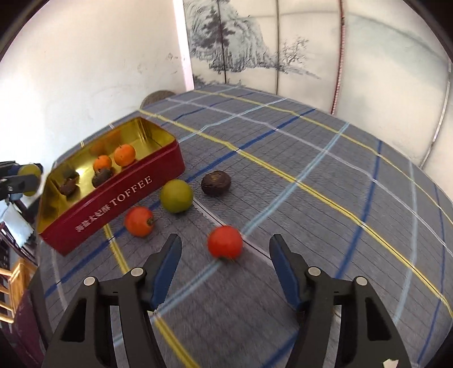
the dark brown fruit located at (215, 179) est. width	3.5 cm.
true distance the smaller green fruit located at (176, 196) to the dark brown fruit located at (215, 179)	4.8 cm.
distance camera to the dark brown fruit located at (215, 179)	19.5 cm.
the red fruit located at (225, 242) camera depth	13.8 cm.
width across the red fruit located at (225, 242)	3.0 cm.
